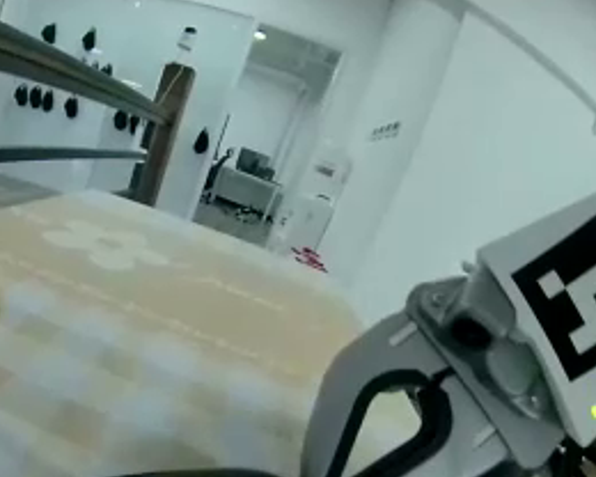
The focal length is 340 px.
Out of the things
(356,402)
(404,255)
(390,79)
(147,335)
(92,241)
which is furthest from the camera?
(390,79)

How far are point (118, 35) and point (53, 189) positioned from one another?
1.826m

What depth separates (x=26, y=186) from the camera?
3.077m

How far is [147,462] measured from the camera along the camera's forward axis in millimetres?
151

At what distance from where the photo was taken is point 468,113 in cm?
189.1

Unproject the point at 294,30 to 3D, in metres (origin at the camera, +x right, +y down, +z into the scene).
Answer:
(0.061, -2.028, 3.383)

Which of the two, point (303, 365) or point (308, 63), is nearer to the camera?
point (303, 365)

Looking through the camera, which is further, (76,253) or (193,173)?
(193,173)

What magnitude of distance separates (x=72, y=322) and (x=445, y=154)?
1.997 meters

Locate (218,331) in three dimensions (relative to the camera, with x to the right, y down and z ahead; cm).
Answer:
(-7.8, 9.3, 33.8)

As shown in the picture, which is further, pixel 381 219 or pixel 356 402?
pixel 381 219

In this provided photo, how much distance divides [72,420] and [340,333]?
1.254 ft

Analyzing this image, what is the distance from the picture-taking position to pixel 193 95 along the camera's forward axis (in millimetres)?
3471

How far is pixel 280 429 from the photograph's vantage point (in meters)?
0.235

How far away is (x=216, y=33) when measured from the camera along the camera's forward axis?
3396 millimetres

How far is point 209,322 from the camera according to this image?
13.67 inches

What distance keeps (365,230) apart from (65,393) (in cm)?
213.4

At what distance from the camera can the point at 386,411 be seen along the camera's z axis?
1.094ft

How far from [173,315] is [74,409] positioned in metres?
0.171

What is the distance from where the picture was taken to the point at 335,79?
3.465m

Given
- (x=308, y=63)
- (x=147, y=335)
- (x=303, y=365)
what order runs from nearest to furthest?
(x=147, y=335) → (x=303, y=365) → (x=308, y=63)

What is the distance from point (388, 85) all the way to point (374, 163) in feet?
2.427

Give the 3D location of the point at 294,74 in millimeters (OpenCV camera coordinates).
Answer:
(36, -2308, 4987)
